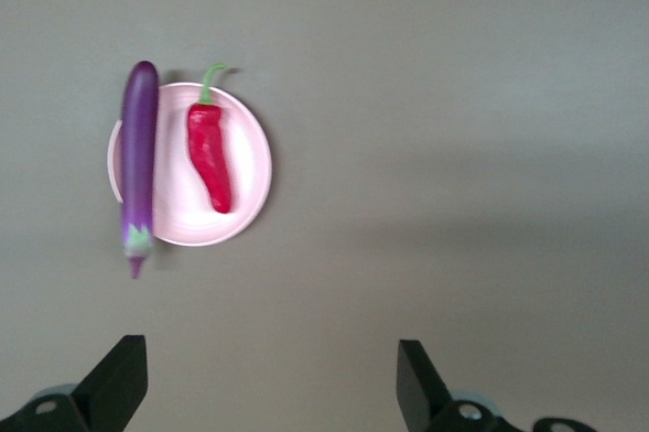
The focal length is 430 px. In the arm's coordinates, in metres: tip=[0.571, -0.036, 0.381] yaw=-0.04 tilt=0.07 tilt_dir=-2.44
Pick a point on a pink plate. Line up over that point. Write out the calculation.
Pink plate: pixel (247, 154)
Spot straight below the gripper: (307, 211)
Gap right in the image ≈ -0.072 m
Gap up in the image ≈ 0.073 m
Image right, in the arm's axes = (cos(yaw), sin(yaw)) = (cos(-0.04), sin(-0.04)) = (0.999, -0.040)
Image up, in the arm's axes = (-sin(yaw), cos(yaw)) = (0.040, 0.999)
Move = gap right * image right + gap up * image up = -0.072 * (0.999, -0.040) + 0.073 * (0.040, 0.999) = (-0.069, 0.076) m
Target = tip + move = (0.571, -0.036) + (-0.069, 0.076) = (0.502, 0.040) m
Distance to move = sqrt((-0.069)^2 + 0.076^2) = 0.103 m
Lined up to begin with (within 0.02 m)? 0.103 >= 0.02, so no
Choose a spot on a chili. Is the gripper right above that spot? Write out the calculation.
Chili: pixel (211, 161)
Spot straight below the gripper: (307, 211)
Gap right in the image ≈ -0.111 m
Gap up in the image ≈ 0.067 m
Image right, in the arm's axes = (cos(yaw), sin(yaw)) = (cos(-0.04), sin(-0.04)) = (0.999, -0.040)
Image up, in the arm's axes = (-sin(yaw), cos(yaw)) = (0.040, 0.999)
Move = gap right * image right + gap up * image up = -0.111 * (0.999, -0.040) + 0.067 * (0.040, 0.999) = (-0.108, 0.071) m
Target = tip + move = (0.571, -0.036) + (-0.108, 0.071) = (0.463, 0.035) m
Distance to move = sqrt((-0.108)^2 + 0.071^2) = 0.129 m
Lined up (within 0.02 m)? 0.129 >= 0.02, so no
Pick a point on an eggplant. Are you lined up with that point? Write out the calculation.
Eggplant: pixel (139, 161)
Spot straight below the gripper: (307, 211)
Gap right in the image ≈ -0.186 m
Gap up in the image ≈ 0.070 m
Image right, in the arm's axes = (cos(yaw), sin(yaw)) = (cos(-0.04), sin(-0.04)) = (0.999, -0.040)
Image up, in the arm's axes = (-sin(yaw), cos(yaw)) = (0.040, 0.999)
Move = gap right * image right + gap up * image up = -0.186 * (0.999, -0.040) + 0.070 * (0.040, 0.999) = (-0.183, 0.077) m
Target = tip + move = (0.571, -0.036) + (-0.183, 0.077) = (0.388, 0.041) m
Distance to move = sqrt((-0.183)^2 + 0.077^2) = 0.199 m
Lined up (within 0.02 m)? 0.199 >= 0.02, so no
